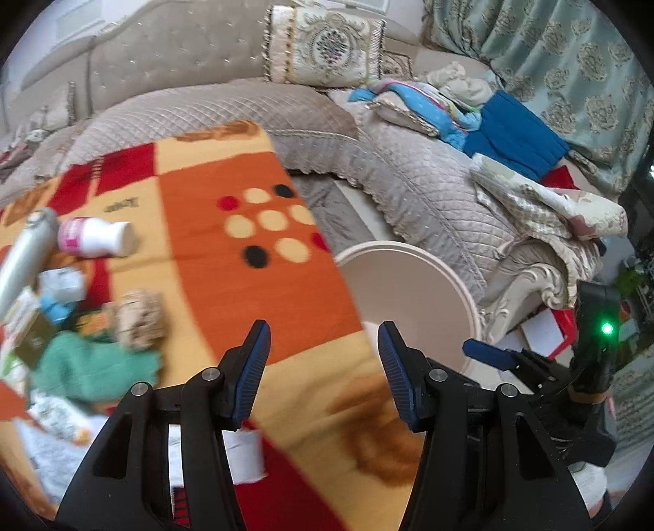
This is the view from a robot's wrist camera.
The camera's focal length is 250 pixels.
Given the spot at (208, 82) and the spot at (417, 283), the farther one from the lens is the spot at (208, 82).
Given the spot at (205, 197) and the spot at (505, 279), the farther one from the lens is the spot at (505, 279).
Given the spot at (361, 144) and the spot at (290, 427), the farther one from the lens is the spot at (361, 144).
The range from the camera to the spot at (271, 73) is 103.6 cm.
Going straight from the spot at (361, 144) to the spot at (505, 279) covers 82.4 cm.
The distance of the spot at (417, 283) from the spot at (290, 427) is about 35.4 cm.
